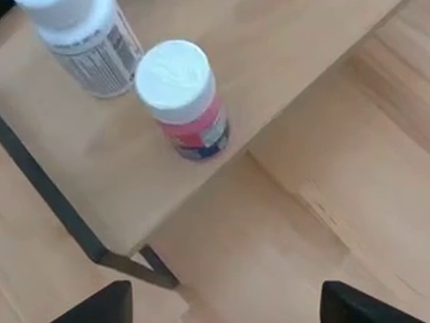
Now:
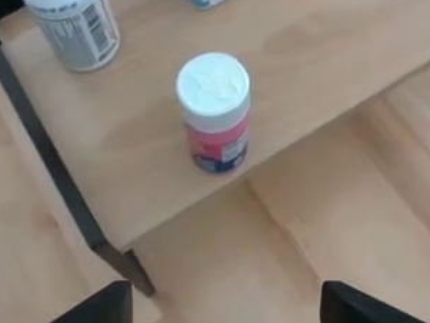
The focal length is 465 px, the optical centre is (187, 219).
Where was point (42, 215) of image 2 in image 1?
[54, 228]
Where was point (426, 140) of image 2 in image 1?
[428, 73]
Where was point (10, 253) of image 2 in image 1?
[32, 271]
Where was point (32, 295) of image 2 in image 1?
[60, 308]
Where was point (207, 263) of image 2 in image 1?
[224, 245]
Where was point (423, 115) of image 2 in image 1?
[421, 46]
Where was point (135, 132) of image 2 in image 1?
[118, 133]
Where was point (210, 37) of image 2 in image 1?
[176, 18]
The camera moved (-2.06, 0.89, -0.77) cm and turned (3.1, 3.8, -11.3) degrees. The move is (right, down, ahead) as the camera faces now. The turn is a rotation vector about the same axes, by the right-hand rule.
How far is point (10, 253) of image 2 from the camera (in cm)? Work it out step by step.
In image 1: (32, 271)
Lens distortion: small
Without the rotation = (32, 271) rotated by (-3.1, -3.8, 11.3) degrees = (-14, 263)
Parallax in x = -14 - 10 = -24 px
Pixels from centre = -14 - 187 = -201 px
Depth = (focal length * move right - pixels from centre * move ahead) / parallax = (465 * (-2.06) - (-201) * (-0.77)) / (-24) = (-957.9 - 154.77) / (-24) = -1112.67 / (-24) = 46.4 cm
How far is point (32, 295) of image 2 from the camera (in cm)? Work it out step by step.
In image 1: (60, 308)
Lens distortion: small
Without the rotation = (60, 308) rotated by (-3.1, -3.8, 11.3) degrees = (7, 306)
Parallax in x = 7 - 32 = -25 px
Pixels from centre = 7 - 187 = -180 px
Depth = (focal length * move right - pixels from centre * move ahead) / parallax = (465 * (-2.06) - (-180) * (-0.77)) / (-25) = (-957.9 - 138.6) / (-25) = -1096.5 / (-25) = 43.9 cm
